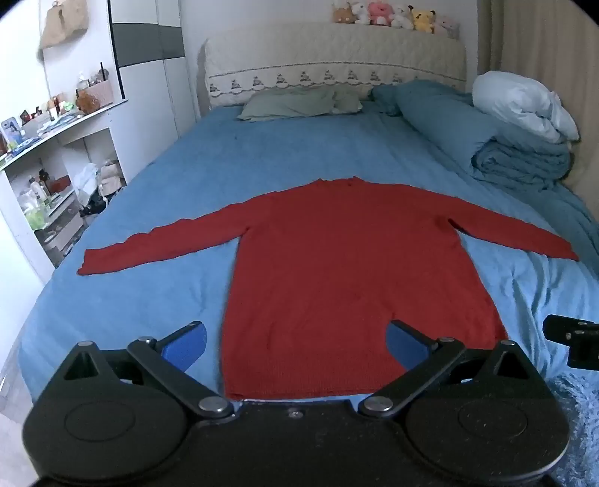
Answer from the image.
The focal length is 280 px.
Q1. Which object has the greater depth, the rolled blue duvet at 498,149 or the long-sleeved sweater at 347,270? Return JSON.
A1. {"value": "rolled blue duvet"}

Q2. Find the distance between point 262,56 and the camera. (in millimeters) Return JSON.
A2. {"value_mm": 1490}

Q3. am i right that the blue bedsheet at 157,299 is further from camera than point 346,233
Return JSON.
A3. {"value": false}

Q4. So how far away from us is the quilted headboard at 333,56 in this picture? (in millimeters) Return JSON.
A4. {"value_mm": 1471}

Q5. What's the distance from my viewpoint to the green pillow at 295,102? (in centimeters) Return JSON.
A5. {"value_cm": 131.6}

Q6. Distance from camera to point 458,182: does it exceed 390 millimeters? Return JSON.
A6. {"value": true}

